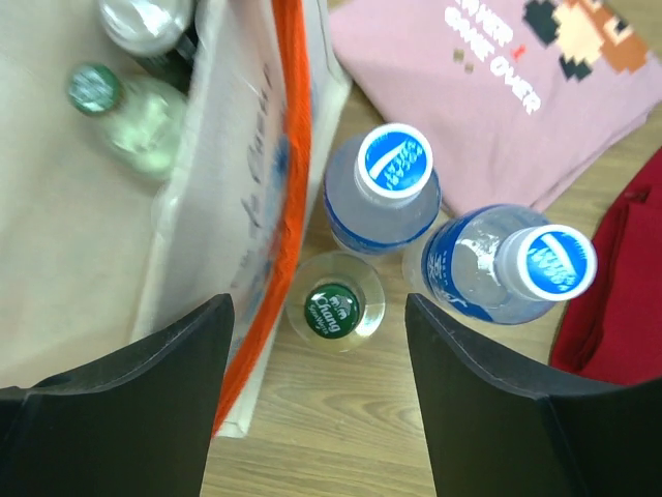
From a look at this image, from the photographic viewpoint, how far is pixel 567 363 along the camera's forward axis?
34.5 centimetres

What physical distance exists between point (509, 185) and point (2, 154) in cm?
34.9

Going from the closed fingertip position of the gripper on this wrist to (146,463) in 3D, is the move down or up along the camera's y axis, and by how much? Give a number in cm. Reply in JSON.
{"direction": "down", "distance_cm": 2.3}

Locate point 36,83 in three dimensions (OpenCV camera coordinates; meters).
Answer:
(-0.159, -0.089, 0.214)

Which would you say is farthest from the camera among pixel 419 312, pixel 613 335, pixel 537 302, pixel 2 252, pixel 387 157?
pixel 613 335

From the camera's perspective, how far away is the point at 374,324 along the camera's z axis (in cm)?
23.7

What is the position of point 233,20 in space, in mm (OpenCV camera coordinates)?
(-29, -67, 117)

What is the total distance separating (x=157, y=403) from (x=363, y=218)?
0.130 meters

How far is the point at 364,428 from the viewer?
358 millimetres

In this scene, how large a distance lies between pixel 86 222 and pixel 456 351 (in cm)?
28.8

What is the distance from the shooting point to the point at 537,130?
342 millimetres

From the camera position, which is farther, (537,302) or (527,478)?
(537,302)

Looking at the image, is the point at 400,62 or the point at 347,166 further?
the point at 400,62

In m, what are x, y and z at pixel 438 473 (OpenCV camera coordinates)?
(0.027, 0.059, 0.106)

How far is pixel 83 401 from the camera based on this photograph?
0.061 meters

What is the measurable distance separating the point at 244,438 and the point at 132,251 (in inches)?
7.55

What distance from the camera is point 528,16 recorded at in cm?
34.5

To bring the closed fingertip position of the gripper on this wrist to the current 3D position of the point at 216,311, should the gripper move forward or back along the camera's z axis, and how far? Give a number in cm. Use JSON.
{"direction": "back", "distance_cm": 2.0}

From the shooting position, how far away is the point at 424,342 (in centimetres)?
11.8

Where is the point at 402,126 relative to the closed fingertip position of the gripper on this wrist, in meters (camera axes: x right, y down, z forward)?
(0.033, -0.068, 0.011)

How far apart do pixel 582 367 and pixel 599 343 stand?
0.024 m

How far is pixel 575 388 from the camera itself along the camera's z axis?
6.4 centimetres

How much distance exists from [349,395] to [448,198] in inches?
7.60

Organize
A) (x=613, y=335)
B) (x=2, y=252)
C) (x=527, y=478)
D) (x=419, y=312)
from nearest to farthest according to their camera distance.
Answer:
(x=527, y=478)
(x=419, y=312)
(x=2, y=252)
(x=613, y=335)

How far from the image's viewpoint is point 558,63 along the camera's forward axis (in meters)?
0.343

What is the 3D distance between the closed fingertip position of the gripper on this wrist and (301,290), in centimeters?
8.9
